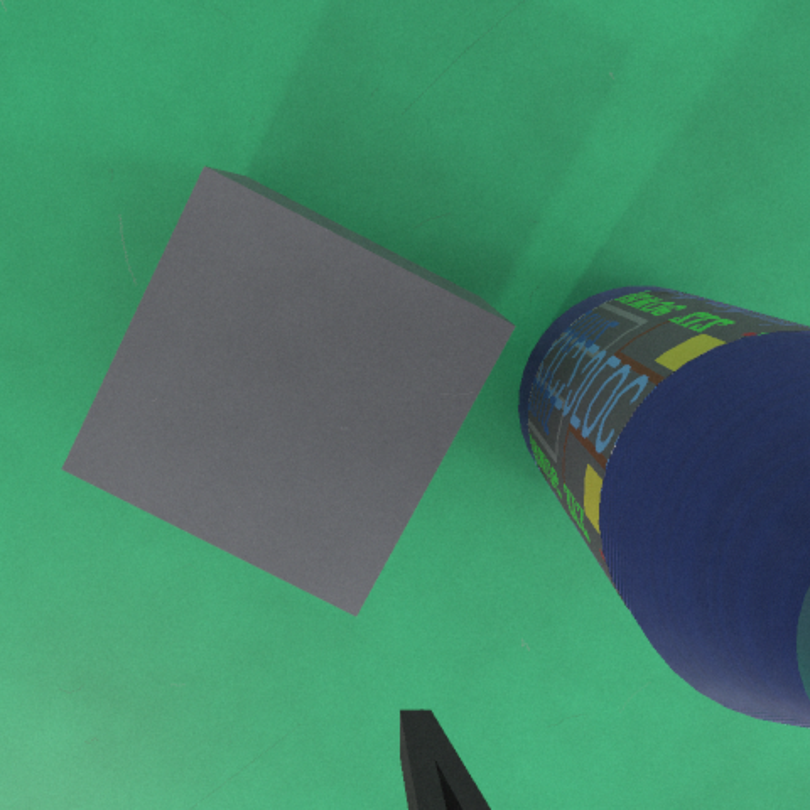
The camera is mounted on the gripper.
Q: State whether the bottle appears left or right of the gripper.
A: Right.
Q: Along the gripper's pointing direction, how far is the fingertip plane from the cube?
A: About 6.8 centimeters.
Q: Across and up/down, how far is the cube from where the TCP is pointing?
A: Right 2.1 centimeters, up 2.7 centimeters.
Q: Give me the side offset to the point at (761, 166), measured from the fingertips.
A: Right 11.9 centimeters.
Q: How much do the fingers need to go left or right to get in line with the point at (54, 226)?
A: Left 3.1 centimeters.
Q: Estimate how much forward motion is left before the fingertips come level with the point at (54, 226).
A: About 12.8 centimeters.
